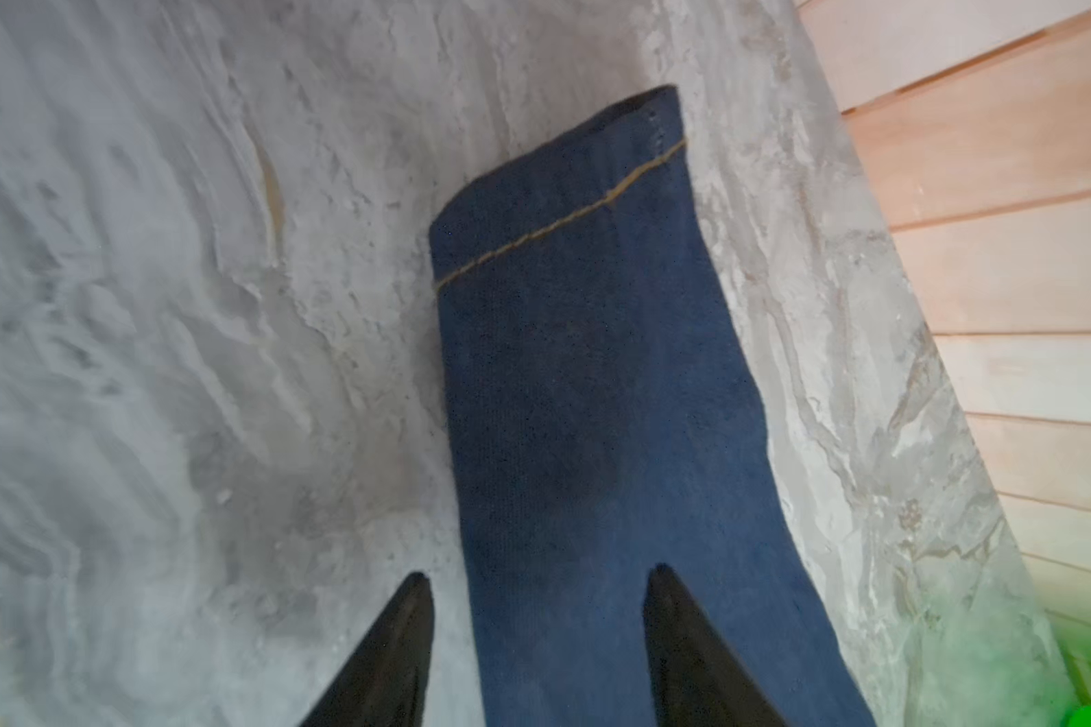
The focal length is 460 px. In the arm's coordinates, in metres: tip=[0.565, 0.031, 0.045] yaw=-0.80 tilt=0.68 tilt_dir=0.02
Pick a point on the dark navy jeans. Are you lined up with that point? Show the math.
Dark navy jeans: pixel (603, 399)
Spot straight below the gripper: (478, 541)
Offset right in the picture: about 0.038 m
Offset up in the picture: about 0.032 m
Picture right, in the arm's axes = (cos(yaw), sin(yaw)) = (cos(-0.80), sin(-0.80)) = (0.697, -0.717)
Picture up, in the arm's axes = (-sin(yaw), cos(yaw)) = (0.717, 0.697)
Move = offset right * picture right + offset up * picture up = 0.038 * (0.697, -0.717) + 0.032 * (0.717, 0.697) = (0.049, -0.005) m
New position = tip + move = (0.565, 0.031) + (0.049, -0.005) = (0.614, 0.026) m
Distance to move = sqrt(0.049^2 + (-0.005)^2) = 0.049 m
Lined up (within 0.02 m)? 0.049 >= 0.02, so no
